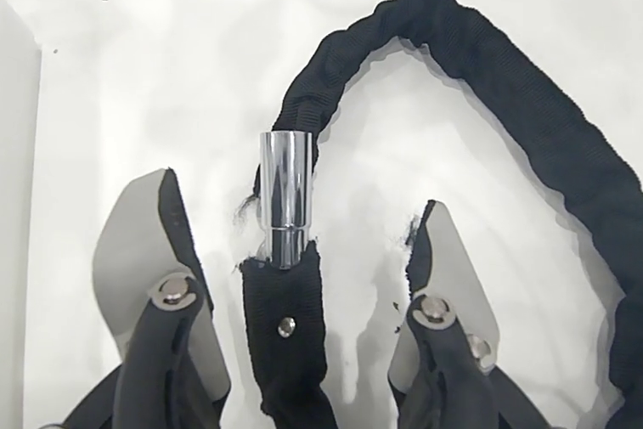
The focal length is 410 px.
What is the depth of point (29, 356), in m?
0.165
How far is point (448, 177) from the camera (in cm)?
18.6
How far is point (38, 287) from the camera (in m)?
0.176
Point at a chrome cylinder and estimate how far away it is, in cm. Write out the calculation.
Location: (285, 151)
Opposite edges: (284, 268), (286, 131)
Span in the image = √((286 − 284)² + (268 − 131)²) = 137 px
Real span ≈ 4.9 cm
Depth = focal length × real span ÷ span in the image = 410 × 4.9 ÷ 137 = 14.7 cm
